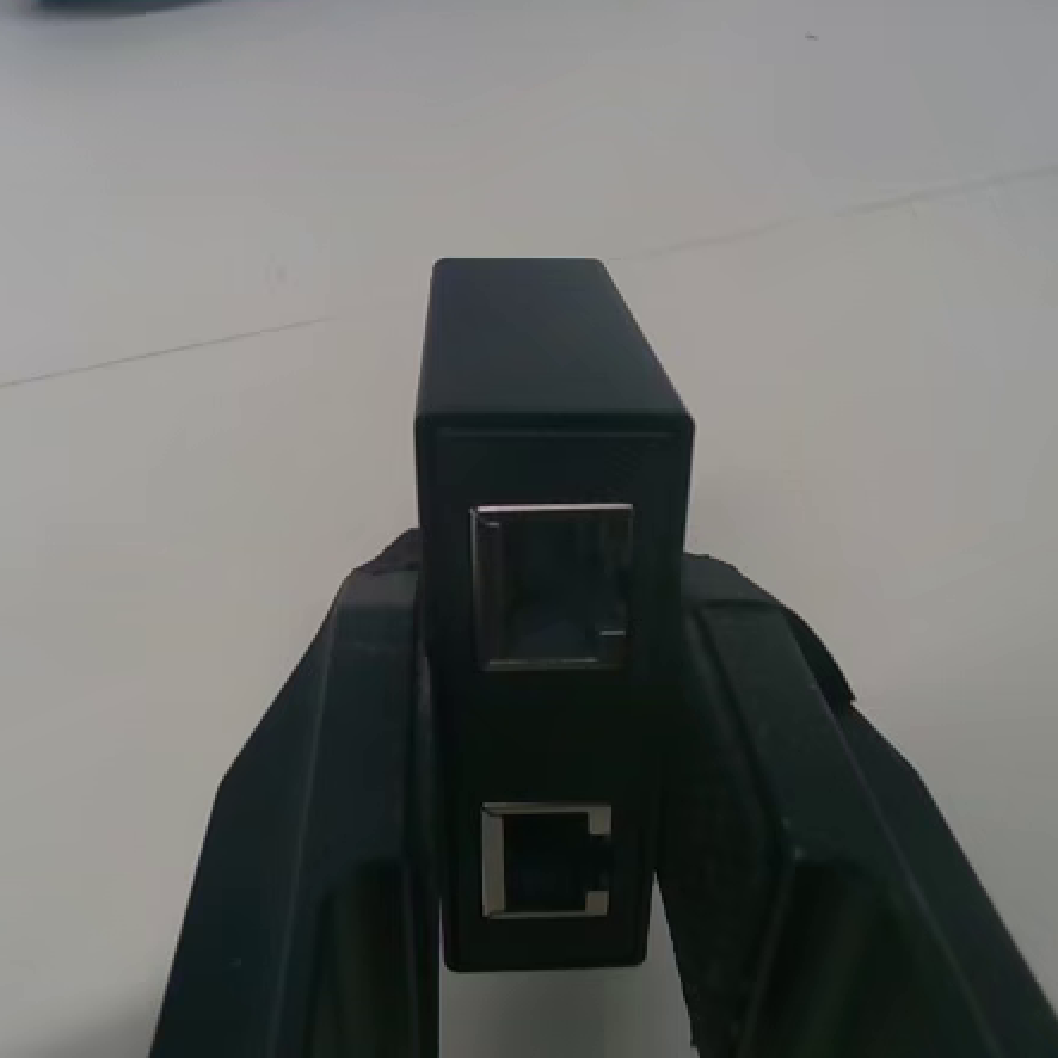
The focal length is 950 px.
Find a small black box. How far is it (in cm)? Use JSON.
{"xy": [555, 431], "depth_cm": 6.7}
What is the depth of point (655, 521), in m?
0.069
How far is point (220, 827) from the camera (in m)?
0.062
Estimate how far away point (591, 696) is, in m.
0.072
